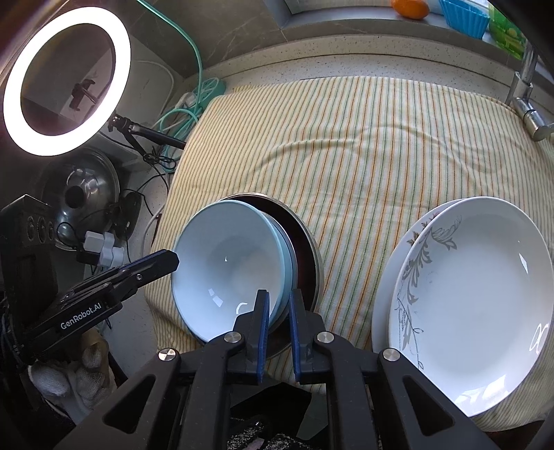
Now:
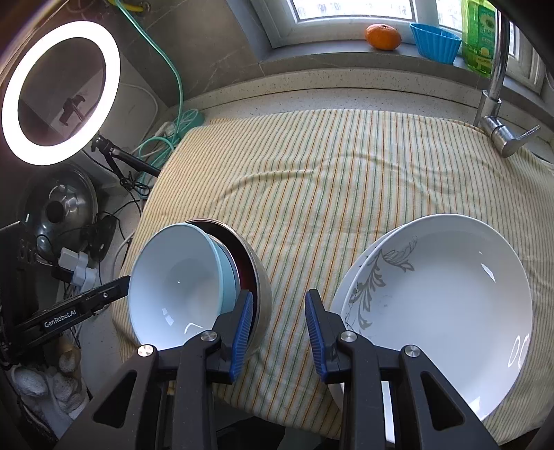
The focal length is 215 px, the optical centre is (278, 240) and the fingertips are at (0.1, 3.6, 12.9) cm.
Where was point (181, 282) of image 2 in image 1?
[229, 260]
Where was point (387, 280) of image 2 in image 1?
[433, 257]
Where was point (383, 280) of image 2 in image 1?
[430, 257]
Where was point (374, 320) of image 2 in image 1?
[420, 295]
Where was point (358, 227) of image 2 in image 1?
[402, 200]
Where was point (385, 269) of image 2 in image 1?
[433, 246]
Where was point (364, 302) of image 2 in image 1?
[413, 278]
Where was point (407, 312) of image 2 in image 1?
[448, 288]
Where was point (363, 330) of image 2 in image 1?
[410, 305]
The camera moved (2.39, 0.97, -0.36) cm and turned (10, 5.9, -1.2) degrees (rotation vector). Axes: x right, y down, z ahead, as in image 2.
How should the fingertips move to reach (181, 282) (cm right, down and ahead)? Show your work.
In image 1: (229, 260)
Lens distortion: too large to triangulate
Depth by eye: about 17.3 cm
Right of the camera: about -8.5 cm
Down from the camera: about 3.7 cm
Offset = (right, down, depth) - fingertips = (-8.5, 3.7, 17.3) - (0.1, 3.6, 12.9) = (-8.6, 0.1, 4.4) cm
If I closed now, would that point be between the fingertips? no
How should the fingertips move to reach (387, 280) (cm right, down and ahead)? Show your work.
In image 1: (433, 257)
Lens distortion: too large to triangulate
Depth by eye: about 14.8 cm
Right of the camera: about 8.4 cm
Down from the camera: about 3.1 cm
Offset = (right, down, depth) - fingertips = (8.4, 3.1, 14.8) - (0.1, 3.6, 12.9) = (8.3, -0.5, 1.9) cm
If I closed now, would that point be between the fingertips? no
